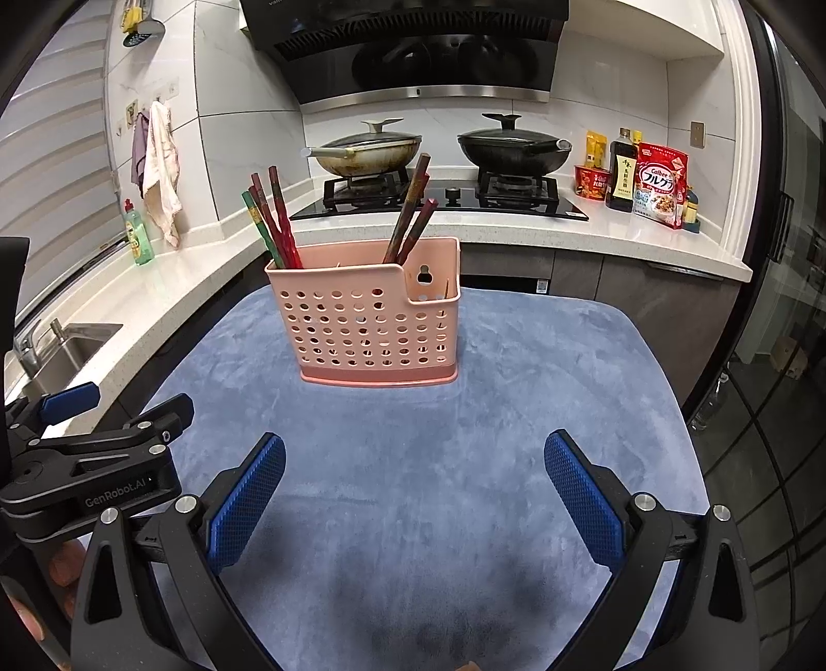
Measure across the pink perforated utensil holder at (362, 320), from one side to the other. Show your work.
Real span ≈ 15.7 cm
Opposite edges: (361, 241), (368, 386)
Apparent span = sqrt((368 - 361)^2 + (386 - 241)^2) = 145 px
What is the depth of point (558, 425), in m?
0.293
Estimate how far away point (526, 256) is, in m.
0.636
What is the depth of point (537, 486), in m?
0.244
